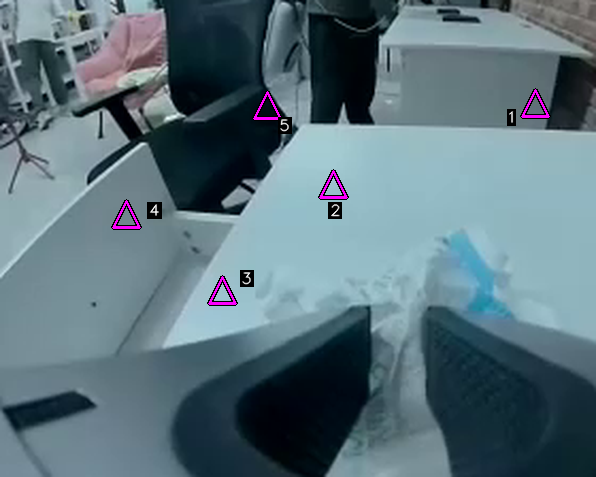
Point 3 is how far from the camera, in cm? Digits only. 21.4
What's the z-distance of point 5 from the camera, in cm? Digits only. 88.4
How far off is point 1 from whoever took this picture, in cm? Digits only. 67.9
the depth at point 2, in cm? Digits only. 27.1
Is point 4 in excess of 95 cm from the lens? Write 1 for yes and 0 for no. 0
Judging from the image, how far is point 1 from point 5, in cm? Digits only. 78.9
